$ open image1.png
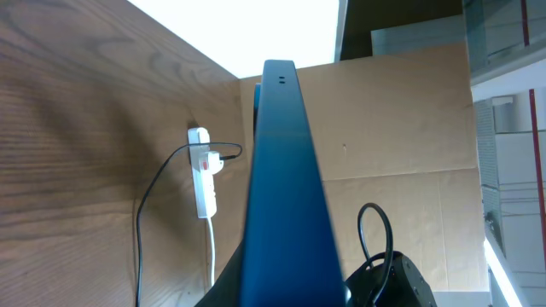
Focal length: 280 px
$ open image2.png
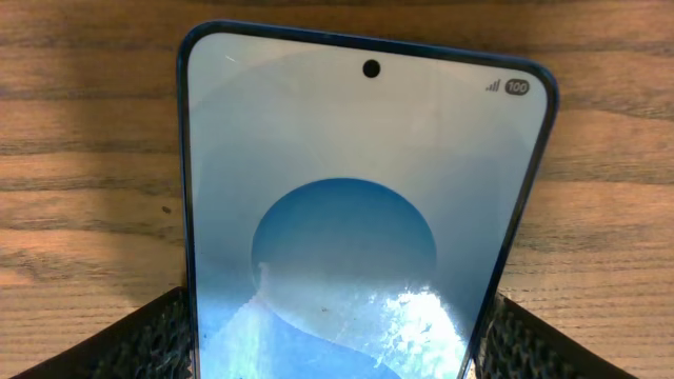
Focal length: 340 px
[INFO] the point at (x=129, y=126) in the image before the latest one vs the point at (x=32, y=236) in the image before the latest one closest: the point at (x=32, y=236) in the image before the latest one
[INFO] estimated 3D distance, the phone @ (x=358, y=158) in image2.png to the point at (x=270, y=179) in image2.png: 2.0 centimeters
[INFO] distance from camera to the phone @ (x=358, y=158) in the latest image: 7.4 centimeters
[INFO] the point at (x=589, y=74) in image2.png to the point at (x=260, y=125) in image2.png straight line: 7.3 centimeters
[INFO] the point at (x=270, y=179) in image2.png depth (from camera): 7.6 centimeters
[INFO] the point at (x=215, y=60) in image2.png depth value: 6.8 centimeters
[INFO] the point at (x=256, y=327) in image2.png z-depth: 9.1 centimeters
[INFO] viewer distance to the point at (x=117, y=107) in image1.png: 42.2 centimeters
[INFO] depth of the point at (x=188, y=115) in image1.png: 64.4 centimeters
